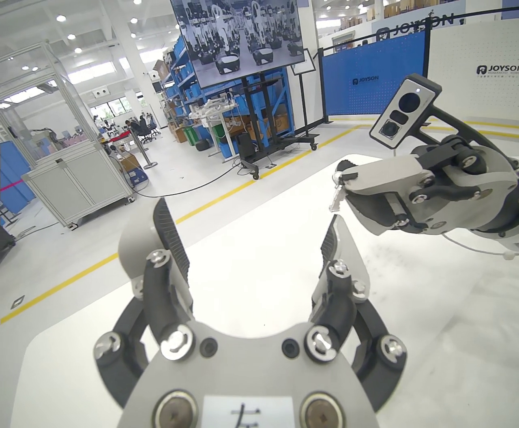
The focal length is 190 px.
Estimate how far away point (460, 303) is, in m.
0.24
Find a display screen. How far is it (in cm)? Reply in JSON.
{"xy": [239, 36], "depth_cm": 183.6}
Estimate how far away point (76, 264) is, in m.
1.80
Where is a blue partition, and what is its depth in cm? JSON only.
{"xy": [373, 81], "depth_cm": 247.4}
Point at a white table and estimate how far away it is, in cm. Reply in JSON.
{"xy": [264, 260], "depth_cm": 38.4}
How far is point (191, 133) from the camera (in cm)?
486.0
